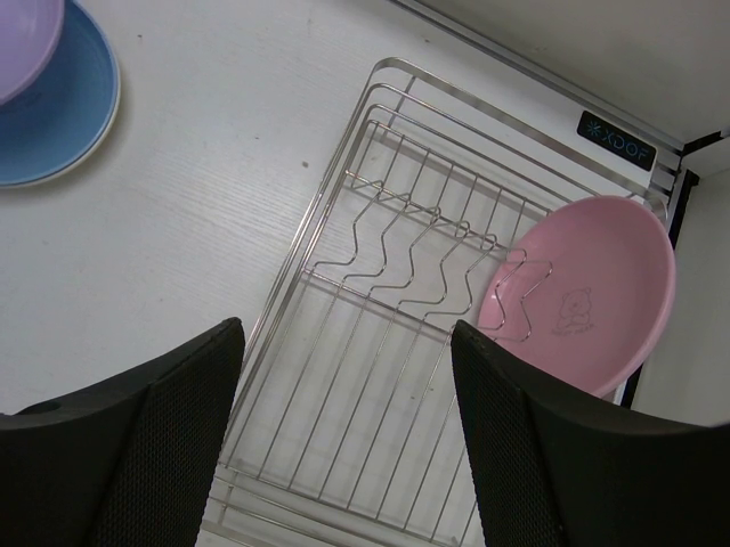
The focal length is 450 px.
In which direction, left or right, would the pink plate near 599,310 need to slide to be horizontally centred in this wrist-camera image?
A: left
B: right
A
Of the blue plate near 57,122 and the dish rack near 346,452, which is closer to the fingertips on the gripper?
A: the dish rack
B: the blue plate
A
To put the pink plate near 599,310 at the blue plate near 57,122, which way in the frame must it move? Select up or down.
A: up
B: down
A
Does a 0.3 meters forward stroke of the gripper carry the fingertips past the pink plate near 599,310?
A: Yes
B: No
A
